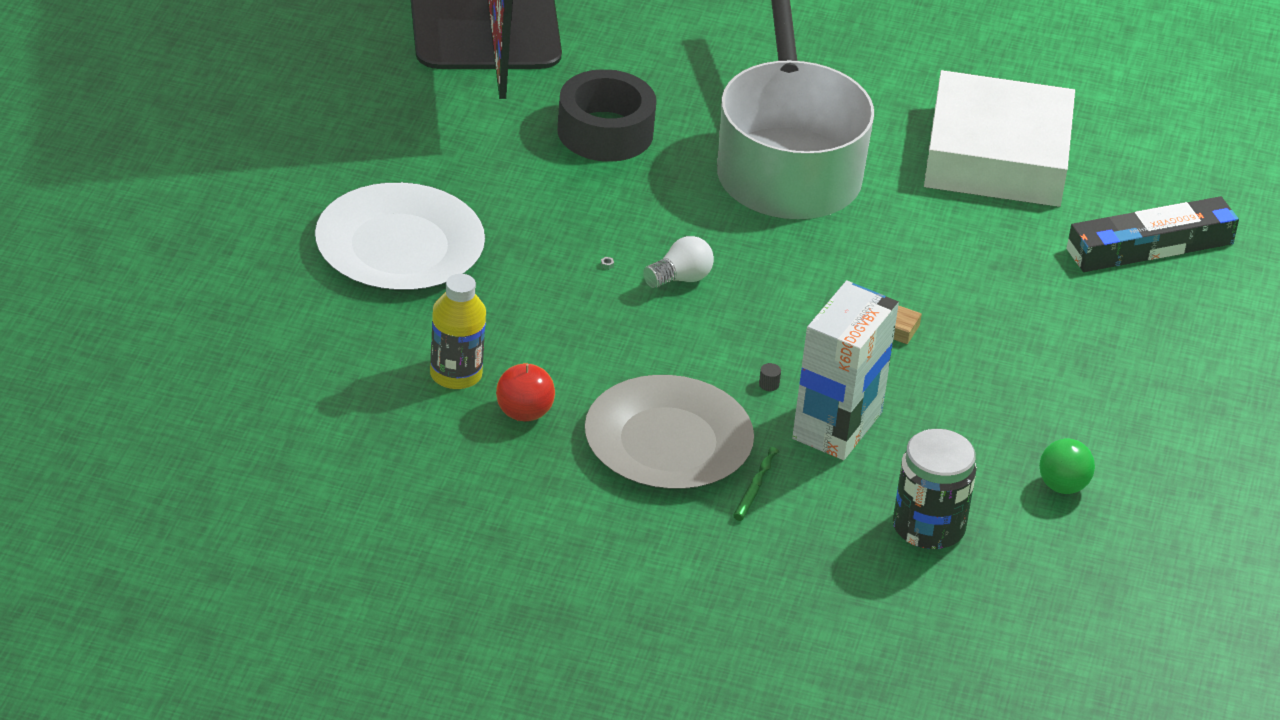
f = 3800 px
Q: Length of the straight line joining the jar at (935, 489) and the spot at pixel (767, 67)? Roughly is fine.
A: approximately 0.7 m
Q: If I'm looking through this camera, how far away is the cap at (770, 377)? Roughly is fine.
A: approximately 4.0 m
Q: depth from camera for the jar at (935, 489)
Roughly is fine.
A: approximately 3.8 m
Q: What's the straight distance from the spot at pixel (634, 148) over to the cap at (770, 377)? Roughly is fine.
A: approximately 0.4 m
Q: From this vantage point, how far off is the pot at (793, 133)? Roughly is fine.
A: approximately 4.3 m
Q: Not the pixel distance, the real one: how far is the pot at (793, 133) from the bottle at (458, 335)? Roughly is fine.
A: approximately 0.6 m
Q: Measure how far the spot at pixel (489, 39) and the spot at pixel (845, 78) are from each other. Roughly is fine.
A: approximately 0.4 m
